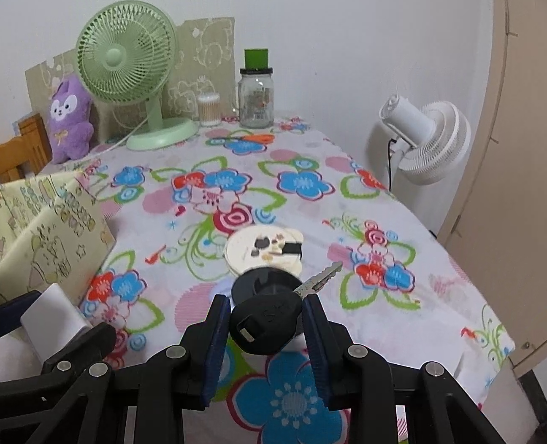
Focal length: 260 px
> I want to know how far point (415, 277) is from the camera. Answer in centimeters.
Close to 23.1 centimeters.
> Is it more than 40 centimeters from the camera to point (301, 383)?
No
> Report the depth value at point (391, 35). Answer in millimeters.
594 millimeters or so.
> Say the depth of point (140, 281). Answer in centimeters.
The camera is 22.1 centimeters from point (140, 281).
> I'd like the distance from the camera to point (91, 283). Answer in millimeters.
Maybe 213 millimeters.
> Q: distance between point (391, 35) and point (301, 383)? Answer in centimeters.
Roughly 90.0 centimeters.
